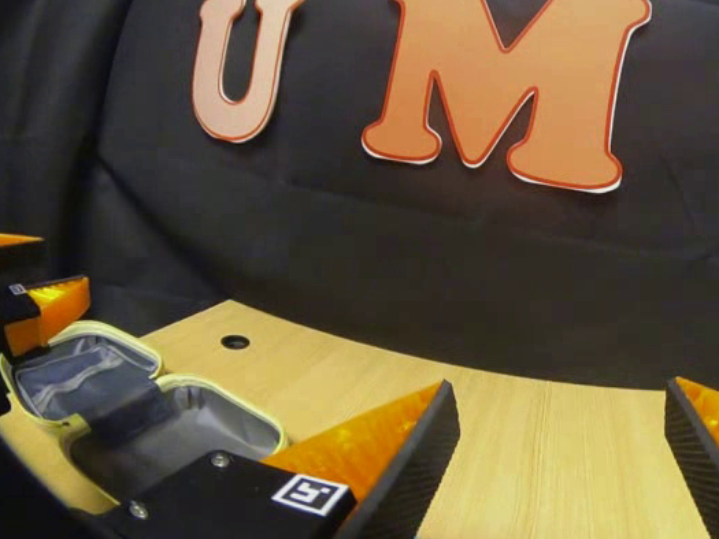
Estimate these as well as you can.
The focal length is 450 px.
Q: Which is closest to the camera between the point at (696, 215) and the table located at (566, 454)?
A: point at (696, 215)
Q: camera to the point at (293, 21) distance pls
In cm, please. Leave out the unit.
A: 60.2
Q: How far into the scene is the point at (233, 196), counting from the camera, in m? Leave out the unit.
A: 0.771
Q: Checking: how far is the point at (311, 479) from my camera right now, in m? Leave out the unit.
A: 0.096
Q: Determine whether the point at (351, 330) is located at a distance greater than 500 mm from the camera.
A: yes
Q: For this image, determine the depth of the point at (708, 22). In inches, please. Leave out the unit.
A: 12.8
